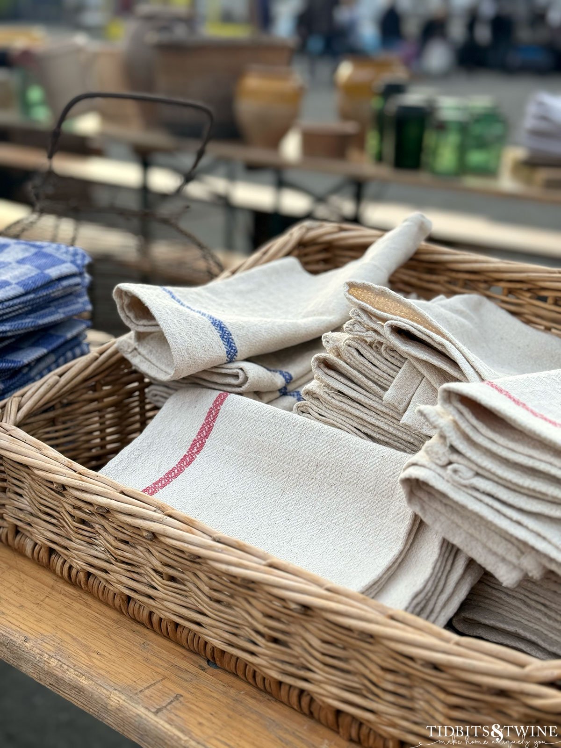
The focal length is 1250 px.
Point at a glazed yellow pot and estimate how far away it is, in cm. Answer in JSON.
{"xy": [362, 87], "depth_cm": 381.6}
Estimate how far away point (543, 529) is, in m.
1.632
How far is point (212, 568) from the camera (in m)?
1.687
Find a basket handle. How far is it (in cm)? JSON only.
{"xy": [143, 99], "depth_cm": 230.7}
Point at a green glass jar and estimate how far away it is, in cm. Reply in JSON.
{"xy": [378, 113], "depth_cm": 364.5}
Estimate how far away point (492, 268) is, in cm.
214.3
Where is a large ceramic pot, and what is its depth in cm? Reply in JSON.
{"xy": [211, 75], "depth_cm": 381.9}
